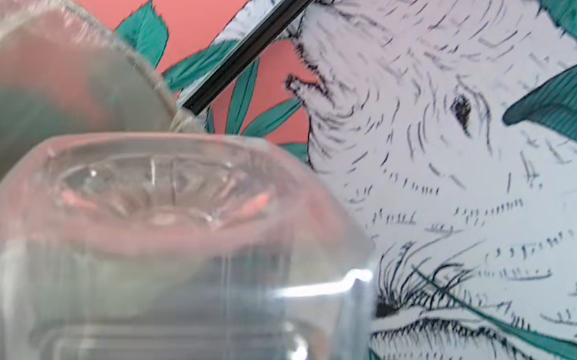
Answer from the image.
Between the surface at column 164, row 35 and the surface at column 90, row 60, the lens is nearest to the surface at column 90, row 60.
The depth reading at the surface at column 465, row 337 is 832 mm.
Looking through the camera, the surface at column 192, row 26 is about 764 mm away.
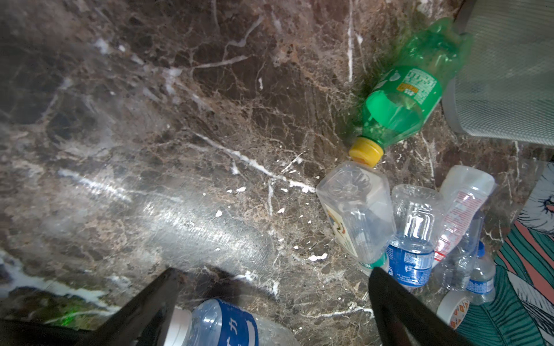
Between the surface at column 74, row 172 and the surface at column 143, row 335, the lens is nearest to the surface at column 143, row 335.
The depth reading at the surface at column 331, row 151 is 231 mm.
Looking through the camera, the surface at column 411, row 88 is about 185 mm away.
